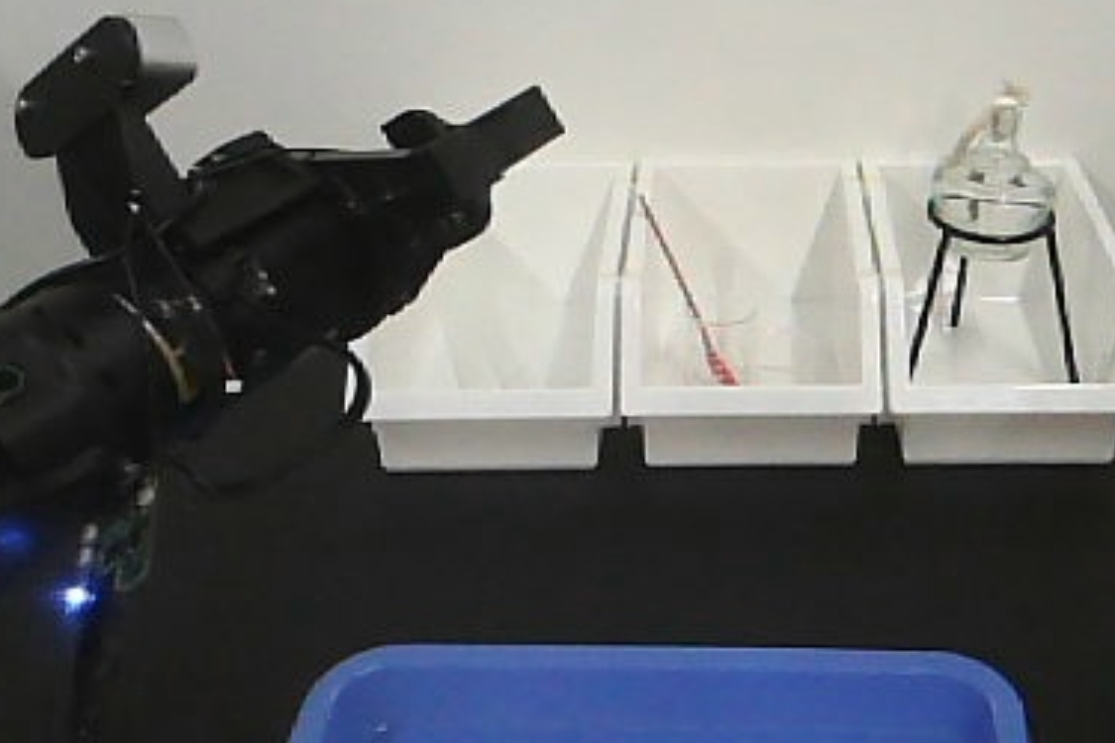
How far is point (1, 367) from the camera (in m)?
0.38
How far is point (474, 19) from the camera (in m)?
0.99
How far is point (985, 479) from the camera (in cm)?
88.7
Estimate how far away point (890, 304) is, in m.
0.87
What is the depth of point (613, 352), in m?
0.86
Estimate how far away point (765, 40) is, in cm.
100.8
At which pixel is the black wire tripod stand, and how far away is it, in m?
(1045, 236), 0.997 m
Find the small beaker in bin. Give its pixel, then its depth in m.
(735, 328), 1.020 m
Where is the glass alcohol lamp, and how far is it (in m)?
(994, 203), 0.936 m
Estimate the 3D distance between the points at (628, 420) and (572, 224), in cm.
22.7
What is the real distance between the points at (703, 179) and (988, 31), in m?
0.22
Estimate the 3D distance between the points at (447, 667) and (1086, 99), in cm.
57.5
